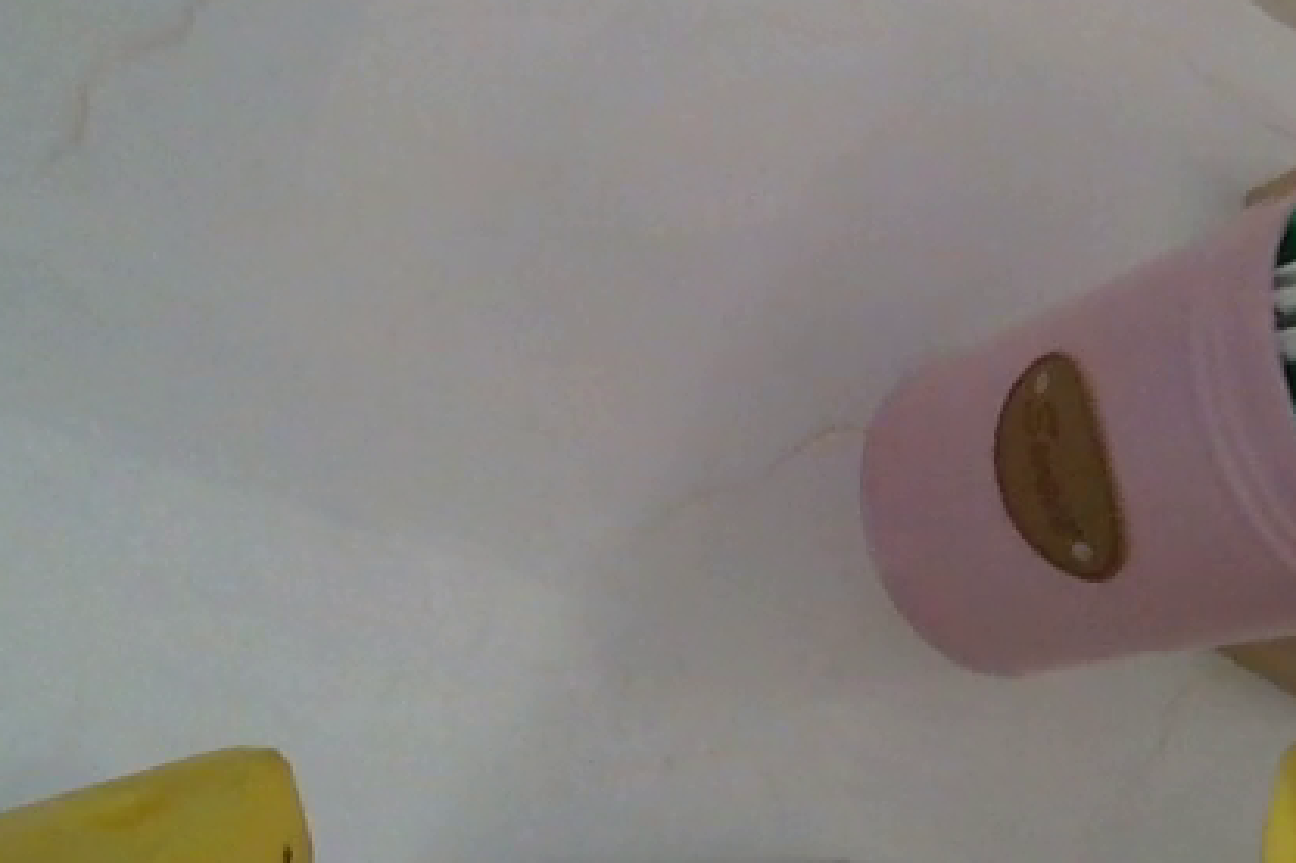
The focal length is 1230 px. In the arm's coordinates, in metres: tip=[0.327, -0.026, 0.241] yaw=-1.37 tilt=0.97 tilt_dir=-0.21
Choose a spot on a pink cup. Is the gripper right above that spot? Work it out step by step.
Pink cup: at (1091, 490)
Going straight down, the gripper lands at: (282, 859)
Offset right in the picture ≈ 0.159 m
Offset up in the picture ≈ 0.082 m
Picture right, in the arm's axes = (cos(yaw), sin(yaw)) = (cos(-1.37), sin(-1.37)) = (0.199, -0.980)
Picture up, in the arm's axes = (-sin(yaw), cos(yaw)) = (0.980, 0.199)
Move = offset right × picture right + offset up × picture up = 0.159 × (0.199, -0.980) + 0.082 × (0.980, 0.199) = (0.112, -0.140) m
Target = tip + move = (0.327, -0.026) + (0.112, -0.140) = (0.439, -0.166) m
Length of the move = √(0.112² + (-0.140)²) = 0.179 m
Lined up (within 0.02 m)? 0.179 ≥ 0.02, so no
